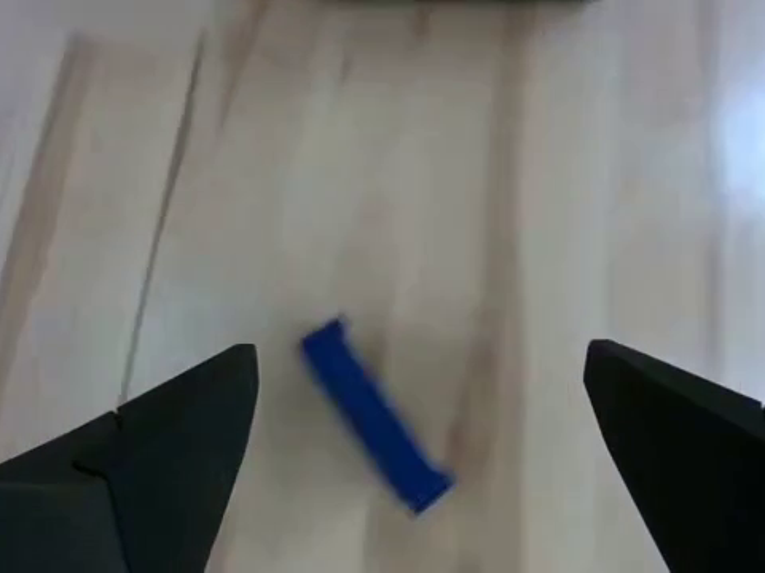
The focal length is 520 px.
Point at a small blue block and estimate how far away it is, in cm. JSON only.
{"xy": [375, 417], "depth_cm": 17.3}
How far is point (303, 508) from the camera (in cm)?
18.1
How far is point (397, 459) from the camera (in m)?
0.168
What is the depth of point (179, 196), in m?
0.190
